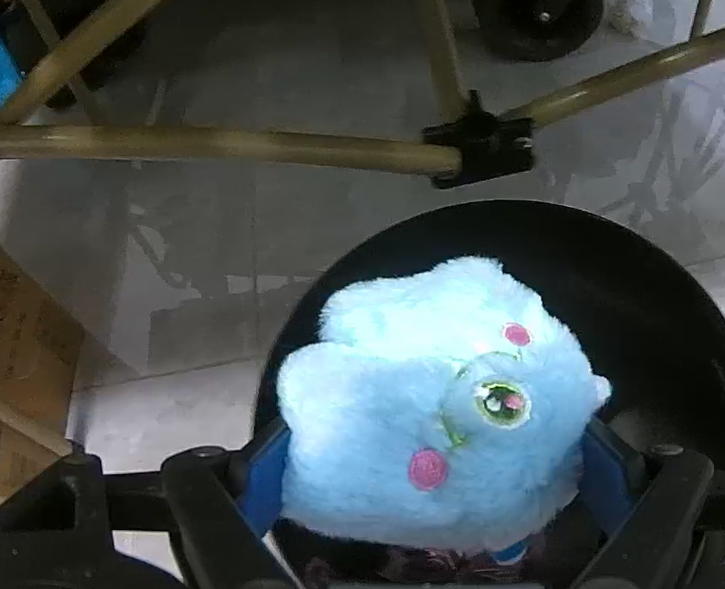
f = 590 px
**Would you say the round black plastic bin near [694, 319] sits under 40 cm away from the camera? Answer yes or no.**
Yes

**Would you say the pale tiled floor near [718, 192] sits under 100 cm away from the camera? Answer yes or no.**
Yes

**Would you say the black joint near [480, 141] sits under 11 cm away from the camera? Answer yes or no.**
No

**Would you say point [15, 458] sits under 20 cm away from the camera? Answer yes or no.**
No

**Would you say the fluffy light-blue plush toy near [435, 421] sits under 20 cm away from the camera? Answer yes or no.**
Yes

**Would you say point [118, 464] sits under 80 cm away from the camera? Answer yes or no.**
Yes

